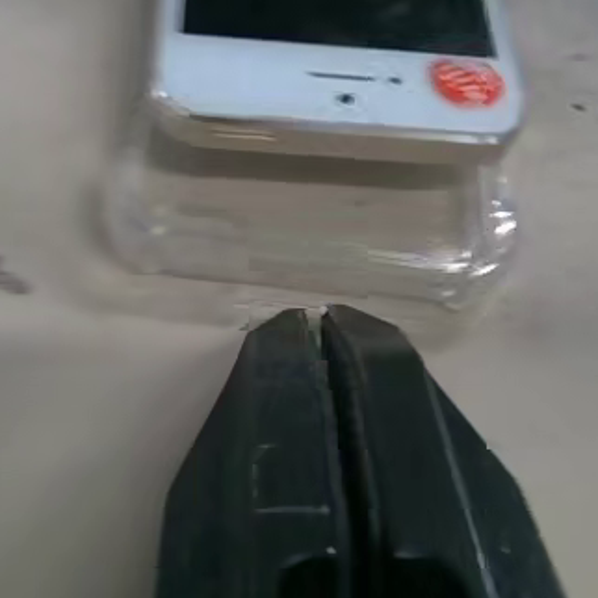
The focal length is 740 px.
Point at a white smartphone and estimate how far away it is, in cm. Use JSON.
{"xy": [329, 23], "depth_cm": 11.6}
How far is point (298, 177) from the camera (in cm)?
11.7
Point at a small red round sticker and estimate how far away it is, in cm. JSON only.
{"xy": [474, 86], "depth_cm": 11.2}
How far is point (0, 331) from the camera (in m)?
0.101
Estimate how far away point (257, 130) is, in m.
0.106
